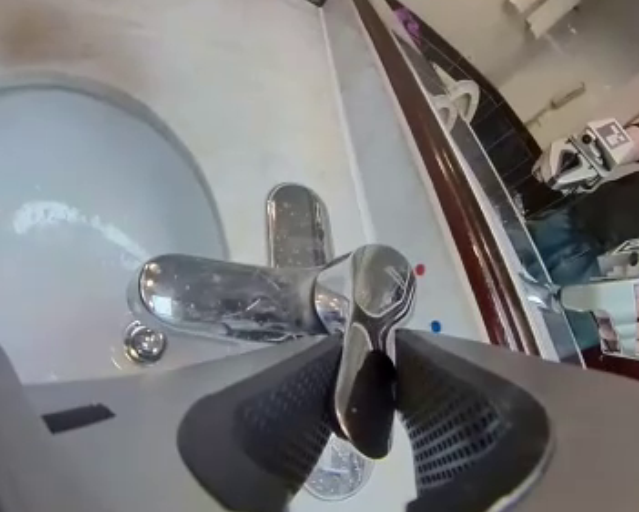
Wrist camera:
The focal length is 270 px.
<question>How far are the point at (199, 301) and the point at (474, 328) from each other? Measure in cm.</question>
<answer>18.8 centimeters.</answer>
<question>How far are the point at (570, 77) and the point at (552, 119) from each other? Measure in cm.</question>
<answer>28.9 centimeters.</answer>
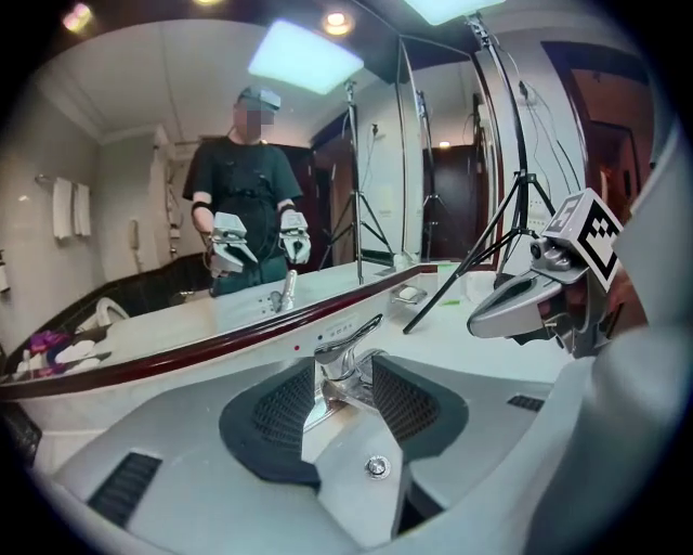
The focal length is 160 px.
<question>How far are the point at (484, 293) and the point at (297, 129) from each other? Measure in cm.</question>
<answer>217.1 centimeters.</answer>
<question>How far are the point at (402, 276) and the point at (258, 341) from each other? Measure in cm.</question>
<answer>42.0 centimeters.</answer>
